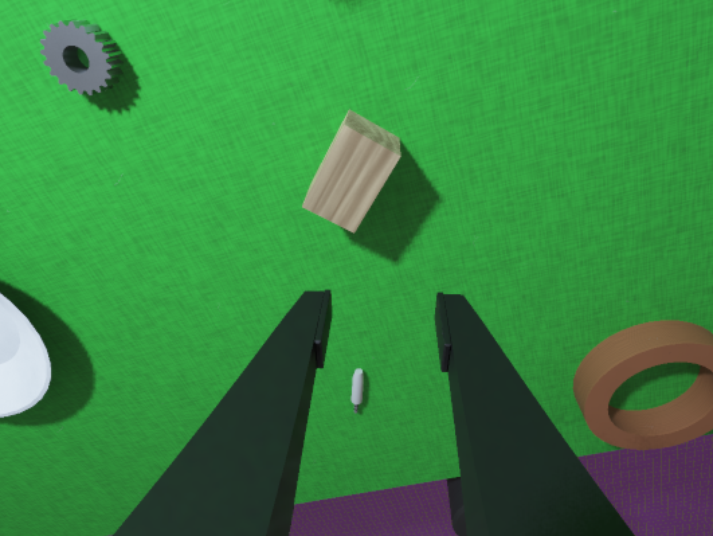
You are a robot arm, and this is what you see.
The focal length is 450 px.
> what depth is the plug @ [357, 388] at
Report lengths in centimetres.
The camera is separated from the plug @ [357, 388] by 34.9 centimetres.
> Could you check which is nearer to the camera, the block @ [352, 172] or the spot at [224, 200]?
The nearer to the camera, of the block @ [352, 172] and the spot at [224, 200], is the block @ [352, 172].
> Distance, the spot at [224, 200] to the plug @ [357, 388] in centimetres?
distance from the spot at [224, 200] to the plug @ [357, 388] is roughly 17.1 centimetres
